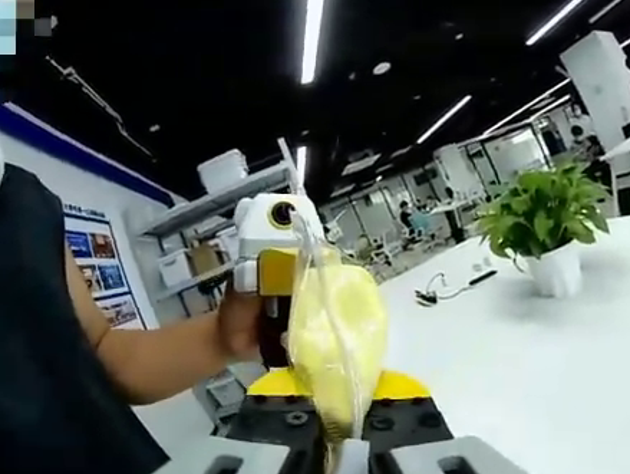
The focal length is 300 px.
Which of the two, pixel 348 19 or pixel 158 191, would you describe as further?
pixel 158 191

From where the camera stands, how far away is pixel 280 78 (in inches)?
104.86

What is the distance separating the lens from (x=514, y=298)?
0.706 meters

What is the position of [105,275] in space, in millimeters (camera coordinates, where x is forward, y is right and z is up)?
(1665, -1414, -255)

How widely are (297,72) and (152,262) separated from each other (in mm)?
2214

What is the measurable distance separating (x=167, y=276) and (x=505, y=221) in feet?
7.373

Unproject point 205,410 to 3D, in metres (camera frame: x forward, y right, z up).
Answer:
(2.125, -0.945, -1.444)

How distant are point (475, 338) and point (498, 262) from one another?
575 millimetres

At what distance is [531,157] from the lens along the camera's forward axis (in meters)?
4.130

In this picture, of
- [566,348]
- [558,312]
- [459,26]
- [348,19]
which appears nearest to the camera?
[566,348]

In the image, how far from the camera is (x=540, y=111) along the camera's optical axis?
4134mm

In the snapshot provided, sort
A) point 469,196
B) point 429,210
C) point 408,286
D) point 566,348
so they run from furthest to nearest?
point 429,210 > point 469,196 > point 408,286 > point 566,348

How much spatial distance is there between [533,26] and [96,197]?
5.182 meters

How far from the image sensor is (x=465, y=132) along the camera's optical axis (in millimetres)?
5176

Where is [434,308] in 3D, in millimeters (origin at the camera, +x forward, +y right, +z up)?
(971, 410, -249)

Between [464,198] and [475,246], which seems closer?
[475,246]

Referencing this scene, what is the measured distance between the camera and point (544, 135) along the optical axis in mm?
4020

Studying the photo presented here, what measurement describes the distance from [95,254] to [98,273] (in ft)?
0.449

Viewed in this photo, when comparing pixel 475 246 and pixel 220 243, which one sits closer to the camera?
pixel 475 246

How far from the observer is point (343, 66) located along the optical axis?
2.804m

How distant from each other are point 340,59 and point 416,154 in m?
3.301

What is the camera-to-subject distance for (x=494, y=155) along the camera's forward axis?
15.095 feet

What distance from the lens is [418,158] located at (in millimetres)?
5473
